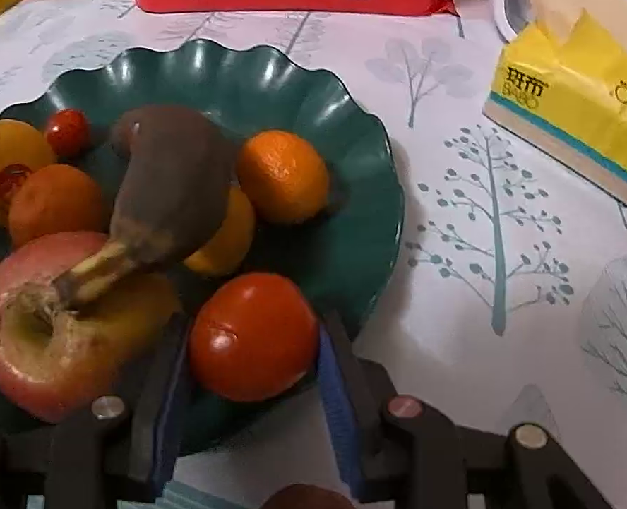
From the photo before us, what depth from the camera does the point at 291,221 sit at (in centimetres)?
17.2

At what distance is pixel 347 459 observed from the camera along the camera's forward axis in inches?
3.15

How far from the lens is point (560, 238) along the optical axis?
0.19m

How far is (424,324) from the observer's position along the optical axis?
16.6cm

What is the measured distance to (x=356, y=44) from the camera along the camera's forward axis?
28.9 centimetres

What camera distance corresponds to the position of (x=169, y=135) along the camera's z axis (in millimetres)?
126

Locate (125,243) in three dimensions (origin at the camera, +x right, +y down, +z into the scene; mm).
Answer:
(-47, -2, 101)

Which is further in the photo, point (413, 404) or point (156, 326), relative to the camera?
point (156, 326)

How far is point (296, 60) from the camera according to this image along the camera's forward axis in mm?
275

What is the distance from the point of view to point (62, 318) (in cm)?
9.9

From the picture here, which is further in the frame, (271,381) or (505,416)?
(505,416)

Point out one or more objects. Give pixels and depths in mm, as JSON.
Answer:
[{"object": "red tomato", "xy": [253, 342], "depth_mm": 102}, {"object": "apple", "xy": [55, 334], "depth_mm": 100}, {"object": "yellow tissue pack", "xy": [599, 123], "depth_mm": 186}, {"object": "dark green scalloped plate", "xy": [203, 66], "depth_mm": 238}]

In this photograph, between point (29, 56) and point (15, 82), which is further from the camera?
point (29, 56)

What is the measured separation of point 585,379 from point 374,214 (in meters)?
0.12

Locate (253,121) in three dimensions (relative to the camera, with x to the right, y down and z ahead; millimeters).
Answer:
(-32, -72, 224)

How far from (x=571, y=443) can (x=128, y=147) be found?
8.64 inches

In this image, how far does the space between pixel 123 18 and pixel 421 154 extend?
12.14 inches
